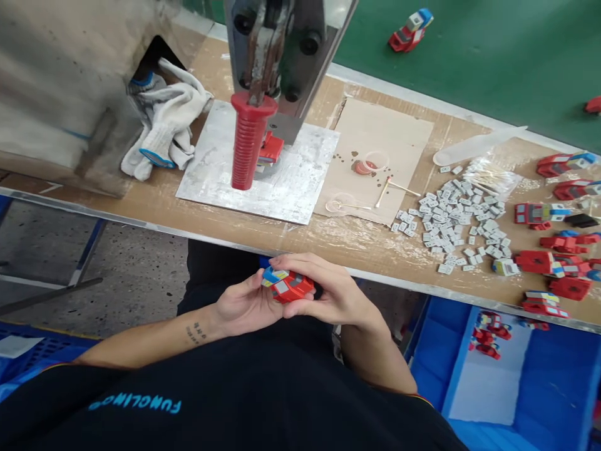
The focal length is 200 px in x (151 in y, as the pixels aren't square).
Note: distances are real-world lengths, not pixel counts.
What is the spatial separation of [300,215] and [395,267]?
0.203 metres

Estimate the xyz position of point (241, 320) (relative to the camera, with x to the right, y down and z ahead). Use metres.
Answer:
(-0.074, 0.156, 0.233)

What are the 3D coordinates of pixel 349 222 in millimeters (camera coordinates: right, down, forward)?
(77, -6, 334)

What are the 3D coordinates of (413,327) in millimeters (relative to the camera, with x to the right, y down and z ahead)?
(335, 410, 645)

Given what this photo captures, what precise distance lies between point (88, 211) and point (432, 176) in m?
0.551

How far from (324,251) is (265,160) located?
7.89 inches

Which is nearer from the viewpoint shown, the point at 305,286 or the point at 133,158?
the point at 305,286

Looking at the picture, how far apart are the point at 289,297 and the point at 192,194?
219 mm

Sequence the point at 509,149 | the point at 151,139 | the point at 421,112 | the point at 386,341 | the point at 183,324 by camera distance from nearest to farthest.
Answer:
the point at 151,139 → the point at 183,324 → the point at 386,341 → the point at 421,112 → the point at 509,149

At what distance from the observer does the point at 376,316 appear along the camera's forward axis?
24.4 centimetres

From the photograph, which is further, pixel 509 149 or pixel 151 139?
pixel 509 149

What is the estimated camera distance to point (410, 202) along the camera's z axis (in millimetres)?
360

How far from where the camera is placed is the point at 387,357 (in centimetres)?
26.8

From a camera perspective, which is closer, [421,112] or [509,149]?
[421,112]

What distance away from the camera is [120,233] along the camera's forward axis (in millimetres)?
868

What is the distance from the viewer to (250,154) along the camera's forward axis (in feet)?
0.425

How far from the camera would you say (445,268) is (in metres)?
0.375

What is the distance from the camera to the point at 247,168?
0.143 m

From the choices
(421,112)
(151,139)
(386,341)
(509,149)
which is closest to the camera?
(151,139)

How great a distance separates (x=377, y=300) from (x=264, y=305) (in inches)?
46.66

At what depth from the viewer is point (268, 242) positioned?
0.976ft

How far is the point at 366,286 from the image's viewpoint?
46.40 inches

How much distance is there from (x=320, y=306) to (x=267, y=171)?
233 millimetres
